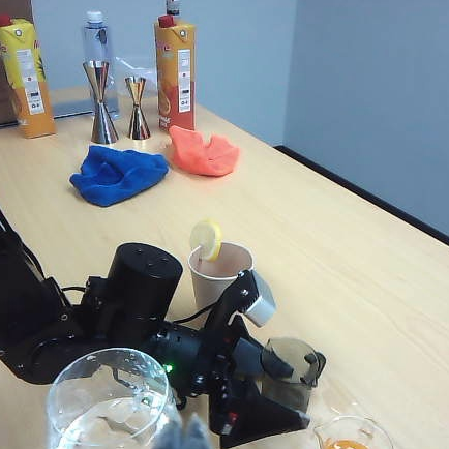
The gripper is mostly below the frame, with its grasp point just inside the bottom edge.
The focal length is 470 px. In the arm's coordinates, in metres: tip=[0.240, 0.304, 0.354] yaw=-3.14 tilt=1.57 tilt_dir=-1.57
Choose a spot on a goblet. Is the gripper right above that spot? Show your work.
Goblet: at (111, 423)
Spot straight below the gripper: below the image
Error right in the image ≈ -0.053 m
Error up in the image ≈ 0.114 m
Image right, in the arm's axes = (cos(yaw), sin(yaw)) = (cos(-3.14), sin(-3.14)) = (-1.000, -0.002)
Image up, in the arm's axes = (-sin(yaw), cos(yaw)) = (0.002, -1.000)
Move = error right × image right + error up × image up = -0.053 × (-1.000, -0.002) + 0.114 × (0.002, -1.000) = (0.053, -0.114) m
Goal = tip + move = (0.240, 0.304) + (0.053, -0.114) = (0.293, 0.190) m
Distance to move = √(0.053² + (-0.114)²) = 0.126 m
Lined up (within 0.02 m)? 0.126 ≥ 0.02, so no
